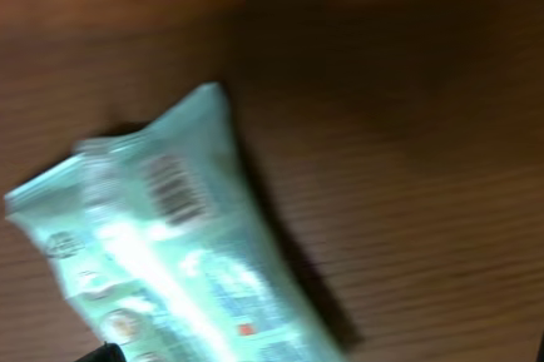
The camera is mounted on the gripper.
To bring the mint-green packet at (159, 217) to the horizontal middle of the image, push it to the right.
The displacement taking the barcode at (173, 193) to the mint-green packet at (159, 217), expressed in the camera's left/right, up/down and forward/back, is 0.005 m to the left, 0.008 m down and 0.000 m forward.
